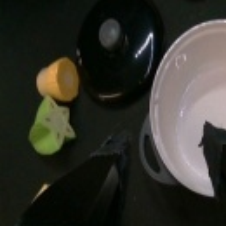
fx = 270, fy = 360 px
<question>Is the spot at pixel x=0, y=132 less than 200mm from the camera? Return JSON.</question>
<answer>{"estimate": false}</answer>
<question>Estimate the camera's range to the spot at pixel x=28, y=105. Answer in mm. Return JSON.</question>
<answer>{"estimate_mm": 404}</answer>
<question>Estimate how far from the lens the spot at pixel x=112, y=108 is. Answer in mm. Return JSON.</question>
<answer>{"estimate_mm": 345}</answer>
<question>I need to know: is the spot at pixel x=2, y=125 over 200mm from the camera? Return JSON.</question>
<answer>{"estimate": true}</answer>
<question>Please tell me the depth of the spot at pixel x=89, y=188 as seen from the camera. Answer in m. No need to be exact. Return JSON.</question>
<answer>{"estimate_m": 0.09}</answer>
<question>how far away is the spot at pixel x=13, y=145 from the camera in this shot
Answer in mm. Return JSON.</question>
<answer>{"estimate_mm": 397}</answer>
